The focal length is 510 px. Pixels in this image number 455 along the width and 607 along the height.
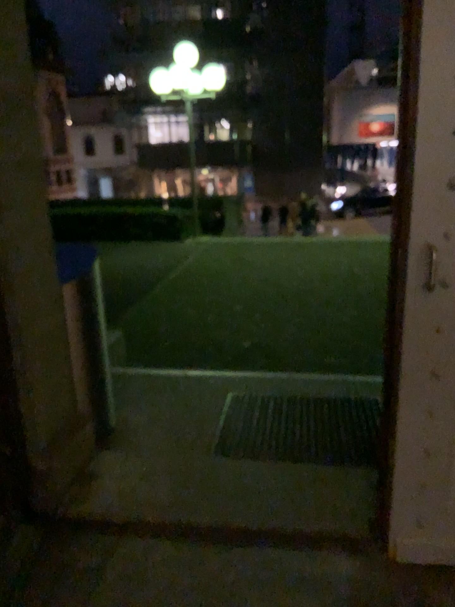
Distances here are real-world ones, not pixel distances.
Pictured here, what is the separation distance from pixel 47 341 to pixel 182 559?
1067 millimetres

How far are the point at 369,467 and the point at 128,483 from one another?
115cm

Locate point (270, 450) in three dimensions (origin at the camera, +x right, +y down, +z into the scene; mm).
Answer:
(222, 782, 2619)

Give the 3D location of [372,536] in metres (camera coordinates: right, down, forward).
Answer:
(0.57, 0.93, 2.01)

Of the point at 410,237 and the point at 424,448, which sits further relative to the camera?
the point at 424,448

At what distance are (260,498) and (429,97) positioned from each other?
1708 mm

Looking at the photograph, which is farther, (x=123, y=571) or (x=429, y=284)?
(x=123, y=571)

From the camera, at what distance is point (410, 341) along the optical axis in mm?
1698

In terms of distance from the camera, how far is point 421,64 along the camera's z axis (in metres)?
1.50

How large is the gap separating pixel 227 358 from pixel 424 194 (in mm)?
3478

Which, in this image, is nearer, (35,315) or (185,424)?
(35,315)

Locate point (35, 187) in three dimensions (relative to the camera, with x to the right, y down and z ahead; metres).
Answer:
(-0.77, -0.44, 2.09)

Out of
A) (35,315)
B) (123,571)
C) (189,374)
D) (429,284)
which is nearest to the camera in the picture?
(429,284)

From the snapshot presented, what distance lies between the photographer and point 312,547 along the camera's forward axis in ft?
6.51

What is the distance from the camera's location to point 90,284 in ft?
8.54

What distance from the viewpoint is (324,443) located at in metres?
2.66

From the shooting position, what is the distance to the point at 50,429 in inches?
90.5

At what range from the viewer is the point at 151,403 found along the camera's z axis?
10.7ft

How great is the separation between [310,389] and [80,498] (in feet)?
5.37

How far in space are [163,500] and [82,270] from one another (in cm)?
114

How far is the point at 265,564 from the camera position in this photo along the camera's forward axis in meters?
1.92

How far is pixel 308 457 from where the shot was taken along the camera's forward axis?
2.55 metres

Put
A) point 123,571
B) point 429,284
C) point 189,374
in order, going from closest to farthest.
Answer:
point 429,284
point 123,571
point 189,374
